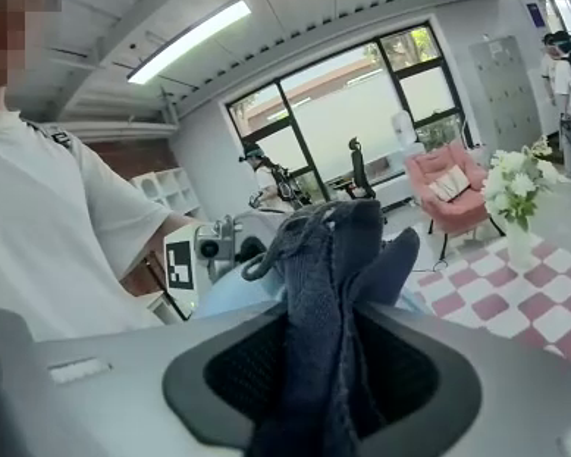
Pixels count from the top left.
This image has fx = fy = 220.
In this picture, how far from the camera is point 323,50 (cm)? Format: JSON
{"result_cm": 249.3}

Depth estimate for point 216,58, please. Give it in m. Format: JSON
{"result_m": 2.379}

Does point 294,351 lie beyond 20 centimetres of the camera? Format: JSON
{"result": false}

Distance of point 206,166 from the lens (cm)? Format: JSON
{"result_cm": 355.6}

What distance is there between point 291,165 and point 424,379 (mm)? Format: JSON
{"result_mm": 3547}

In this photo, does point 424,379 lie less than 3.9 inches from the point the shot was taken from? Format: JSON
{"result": true}

